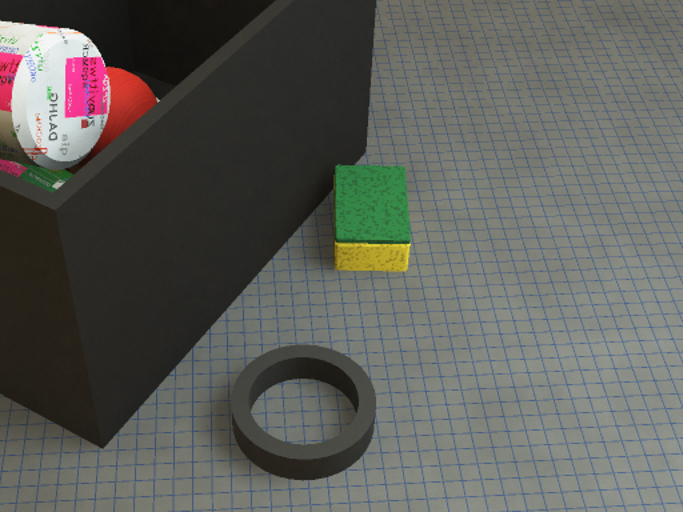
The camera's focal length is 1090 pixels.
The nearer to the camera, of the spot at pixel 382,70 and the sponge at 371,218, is the sponge at 371,218.
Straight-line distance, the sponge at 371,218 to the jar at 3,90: 32.7 cm.
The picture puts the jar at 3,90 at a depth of 63.7 cm.
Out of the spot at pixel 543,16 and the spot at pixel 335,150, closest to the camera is the spot at pixel 335,150.
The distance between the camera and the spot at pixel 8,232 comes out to 62.9 cm.
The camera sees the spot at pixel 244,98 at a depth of 73.8 cm.
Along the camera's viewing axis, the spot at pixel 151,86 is 104.1 cm out.
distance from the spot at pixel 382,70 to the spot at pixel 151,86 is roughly 22.5 cm
